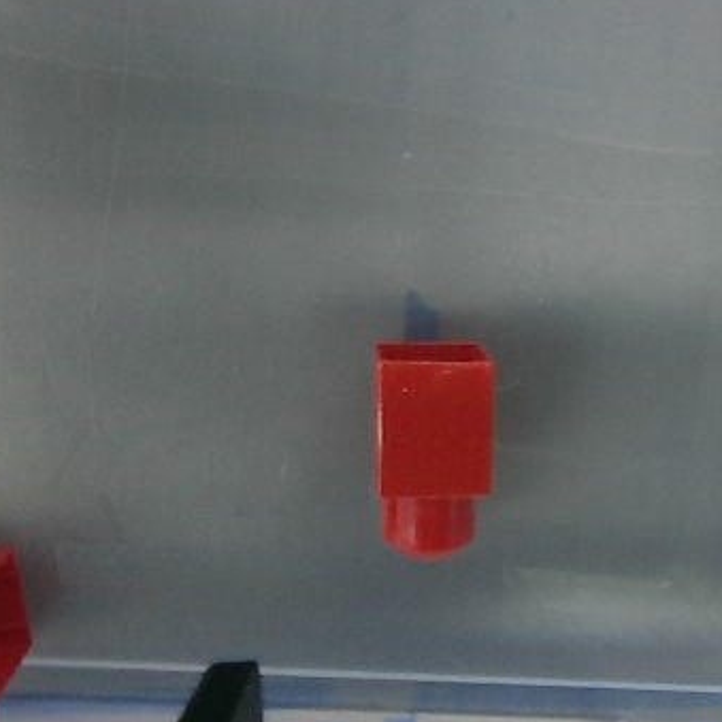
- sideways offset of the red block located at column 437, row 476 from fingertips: Left by 0.027 m
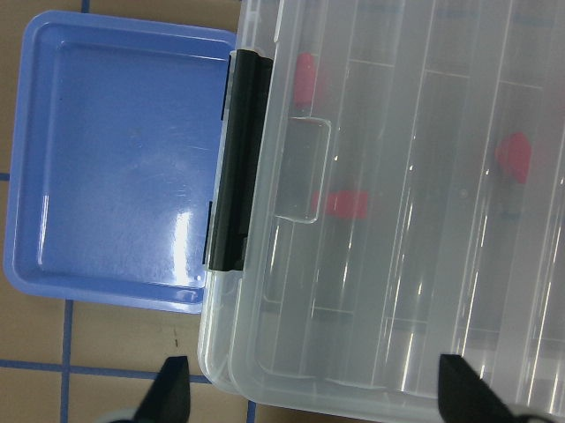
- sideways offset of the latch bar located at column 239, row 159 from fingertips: Left by 0.049 m
